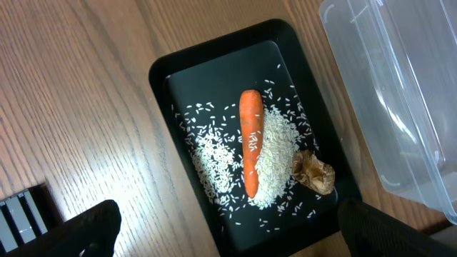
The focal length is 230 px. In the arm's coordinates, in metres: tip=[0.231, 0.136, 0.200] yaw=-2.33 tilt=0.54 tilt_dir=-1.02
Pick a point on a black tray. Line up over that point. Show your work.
Black tray: pixel (203, 74)
Going straight down, the gripper lands at: (205, 165)
Offset right in the image ≈ -0.003 m
Offset up in the image ≈ 0.118 m
Image right, in the arm's axes = (cos(yaw), sin(yaw)) = (cos(-2.33), sin(-2.33)) = (-0.688, -0.725)
Image up, in the arm's axes = (-sin(yaw), cos(yaw)) = (0.725, -0.688)
Move = offset right · image right + offset up · image up = -0.003 · (-0.688, -0.725) + 0.118 · (0.725, -0.688) = (0.088, -0.079) m
Target = tip + move = (0.231, 0.136) + (0.088, -0.079) = (0.319, 0.057) m
Distance to move = √(0.088² + (-0.079)²) = 0.118 m
Lined up already (within 0.02 m)? 0.118 ≥ 0.02, so no
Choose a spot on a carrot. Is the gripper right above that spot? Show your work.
Carrot: pixel (251, 104)
Going straight down, the gripper lands at: (205, 165)
Offset right in the image ≈ 0.055 m
Offset up in the image ≈ 0.076 m
Image right, in the arm's axes = (cos(yaw), sin(yaw)) = (cos(-2.33), sin(-2.33)) = (-0.688, -0.725)
Image up, in the arm's axes = (-sin(yaw), cos(yaw)) = (0.725, -0.688)
Move = offset right · image right + offset up · image up = 0.055 · (-0.688, -0.725) + 0.076 · (0.725, -0.688) = (0.017, -0.092) m
Target = tip + move = (0.231, 0.136) + (0.017, -0.092) = (0.248, 0.044) m
Distance to move = √(0.017² + (-0.092)²) = 0.094 m
Lined up (within 0.02 m)? 0.094 ≥ 0.02, so no
